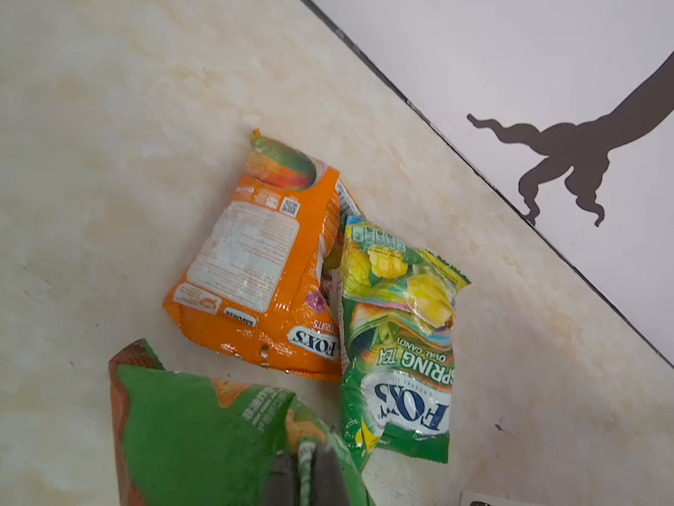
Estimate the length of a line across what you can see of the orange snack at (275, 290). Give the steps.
True span ≈ 14.3 cm
Opposite edges: (242, 358), (335, 169)
Span in pixels = √((335 - 242)² + (358 - 169)²) = 211 px
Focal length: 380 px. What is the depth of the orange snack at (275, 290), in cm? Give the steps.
Distance = focal length × true span / span in pixels = 380 × 14.3 / 211 = 25.8 cm
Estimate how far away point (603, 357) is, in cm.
52.1
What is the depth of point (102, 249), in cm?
23.7
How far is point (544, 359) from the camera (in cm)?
44.6
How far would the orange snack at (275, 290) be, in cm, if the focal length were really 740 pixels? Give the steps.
Distance = focal length × true span / span in pixels = 740 × 14.3 / 211 = 50.2 cm
